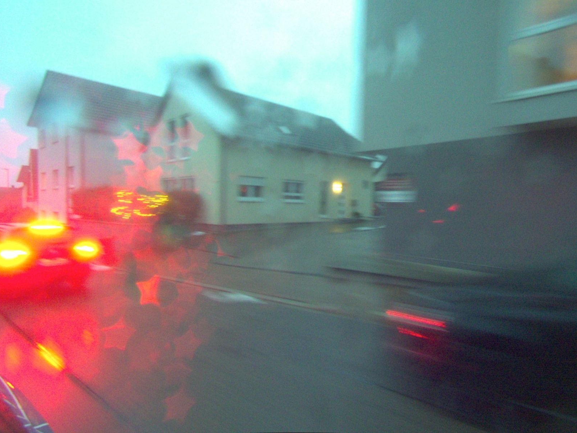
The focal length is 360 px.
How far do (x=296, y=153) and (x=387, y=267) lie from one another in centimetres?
1246

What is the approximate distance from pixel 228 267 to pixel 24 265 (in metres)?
4.61

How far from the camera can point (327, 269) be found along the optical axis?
851cm

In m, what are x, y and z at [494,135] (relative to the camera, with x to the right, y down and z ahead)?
(3.69, -1.41, 6.36)

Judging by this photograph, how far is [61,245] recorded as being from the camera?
7218 millimetres

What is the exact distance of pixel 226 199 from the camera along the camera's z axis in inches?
637

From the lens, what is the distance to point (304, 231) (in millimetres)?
16055

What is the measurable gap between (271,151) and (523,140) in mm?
12960

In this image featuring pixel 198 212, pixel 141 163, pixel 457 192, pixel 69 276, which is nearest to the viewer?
pixel 457 192

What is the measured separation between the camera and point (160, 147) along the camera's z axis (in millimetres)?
19962

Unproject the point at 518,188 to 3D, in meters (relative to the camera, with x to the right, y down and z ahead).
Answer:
(3.94, -0.46, 6.07)

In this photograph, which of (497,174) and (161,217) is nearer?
(497,174)

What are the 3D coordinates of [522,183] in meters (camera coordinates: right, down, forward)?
(4.00, -0.55, 6.06)

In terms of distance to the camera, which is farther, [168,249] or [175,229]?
[175,229]

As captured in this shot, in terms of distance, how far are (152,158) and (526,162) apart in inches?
755

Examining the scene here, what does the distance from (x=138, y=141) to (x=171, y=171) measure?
466 centimetres

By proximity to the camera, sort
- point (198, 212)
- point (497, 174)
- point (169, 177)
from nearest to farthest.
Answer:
point (497, 174) → point (198, 212) → point (169, 177)

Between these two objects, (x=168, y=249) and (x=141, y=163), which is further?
(x=141, y=163)

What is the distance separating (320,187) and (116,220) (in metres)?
10.5

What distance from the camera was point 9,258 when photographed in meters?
6.75

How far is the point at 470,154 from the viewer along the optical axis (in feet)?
21.9

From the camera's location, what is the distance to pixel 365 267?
745 centimetres

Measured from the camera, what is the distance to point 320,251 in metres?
10.5
